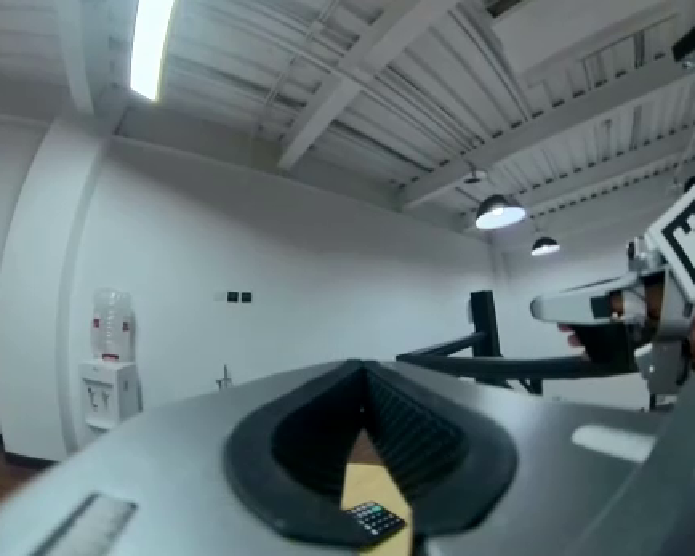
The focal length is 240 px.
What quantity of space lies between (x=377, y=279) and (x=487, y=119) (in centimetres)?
200.0

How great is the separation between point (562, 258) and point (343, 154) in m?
4.030

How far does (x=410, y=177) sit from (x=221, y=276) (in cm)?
238.1

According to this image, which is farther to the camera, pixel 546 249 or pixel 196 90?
pixel 546 249

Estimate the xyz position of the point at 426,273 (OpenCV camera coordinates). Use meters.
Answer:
(1.033, -0.052, 3.057)

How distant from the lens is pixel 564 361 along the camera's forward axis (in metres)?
0.591

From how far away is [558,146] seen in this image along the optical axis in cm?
204.8

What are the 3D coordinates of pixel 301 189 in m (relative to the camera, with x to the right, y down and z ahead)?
(-0.442, -0.838, 2.185)

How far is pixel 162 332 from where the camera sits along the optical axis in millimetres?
1470

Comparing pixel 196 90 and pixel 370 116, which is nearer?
pixel 196 90

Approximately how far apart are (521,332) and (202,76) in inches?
214.26

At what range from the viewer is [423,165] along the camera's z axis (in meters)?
2.553

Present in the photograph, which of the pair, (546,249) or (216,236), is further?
(546,249)

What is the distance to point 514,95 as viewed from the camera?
1.488m

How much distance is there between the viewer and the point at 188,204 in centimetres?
160.9

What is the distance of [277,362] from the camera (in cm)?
194.2

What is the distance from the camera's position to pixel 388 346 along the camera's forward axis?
2578mm

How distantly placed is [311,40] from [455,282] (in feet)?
10.946

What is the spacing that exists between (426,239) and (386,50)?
242.3cm

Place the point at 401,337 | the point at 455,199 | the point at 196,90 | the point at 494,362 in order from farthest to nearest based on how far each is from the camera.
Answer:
1. the point at 455,199
2. the point at 401,337
3. the point at 196,90
4. the point at 494,362

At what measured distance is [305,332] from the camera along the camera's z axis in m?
2.099

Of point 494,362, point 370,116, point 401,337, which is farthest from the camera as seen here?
point 401,337

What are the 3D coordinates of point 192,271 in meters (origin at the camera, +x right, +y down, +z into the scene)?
(-1.140, -0.026, 1.621)
